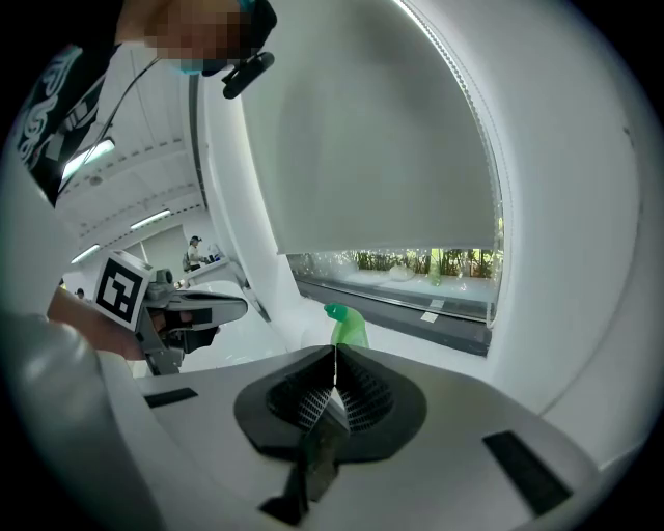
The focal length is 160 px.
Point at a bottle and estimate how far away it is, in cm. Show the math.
Position in the image: (349, 325)
Edges: (334, 328), (364, 322)
Size in the image = √((364 - 334)² + (328 - 322)²) = 31 px
True size ≈ 6.1 cm
Depth = focal length × true size / size in the image = 160 × 6.1 / 31 = 31.5 cm
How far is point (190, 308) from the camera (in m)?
0.138
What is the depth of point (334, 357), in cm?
9.8
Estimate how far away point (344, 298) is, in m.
0.698
